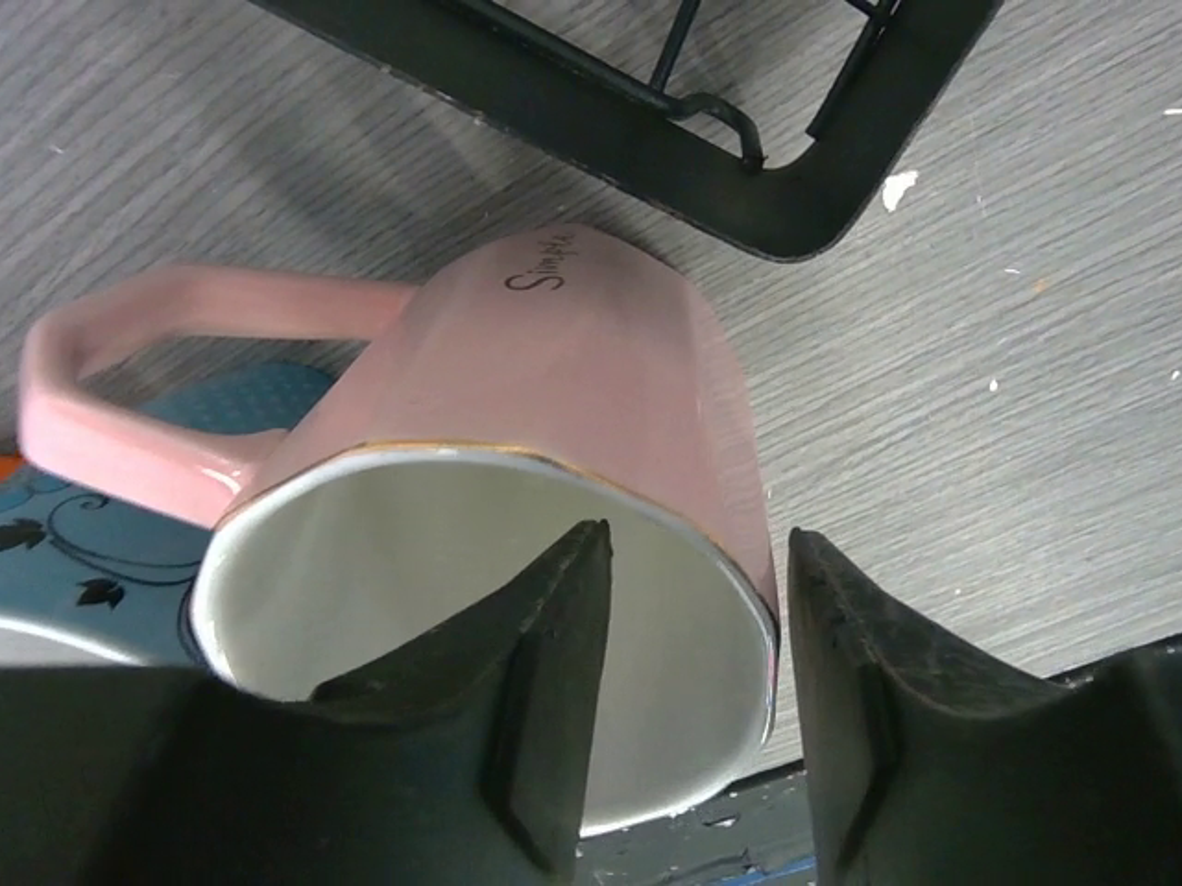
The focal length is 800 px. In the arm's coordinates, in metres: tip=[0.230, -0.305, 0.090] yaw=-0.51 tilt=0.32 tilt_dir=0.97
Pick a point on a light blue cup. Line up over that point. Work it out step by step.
Light blue cup: pixel (60, 567)
Going straight down, the gripper lands at: (695, 543)
Gap right in the image ≈ -0.103 m
Gap up in the image ≈ 0.010 m (as if seen from straight overhead; perspective puts the point's pixel below the landing spot)
Image right, in the arm's axes = (cos(yaw), sin(yaw)) = (cos(-0.51), sin(-0.51)) = (0.873, -0.488)
Image up, in the arm's axes = (-sin(yaw), cos(yaw)) = (0.488, 0.873)
Move = gap right × image right + gap up × image up = -0.103 × (0.873, -0.488) + 0.010 × (0.488, 0.873) = (-0.085, 0.059) m
Target = tip + move = (0.230, -0.305) + (-0.085, 0.059) = (0.145, -0.246) m
Distance to move = √((-0.085)² + 0.059²) = 0.103 m
Lined up to begin with (within 0.02 m)? 0.103 ≥ 0.02, so no
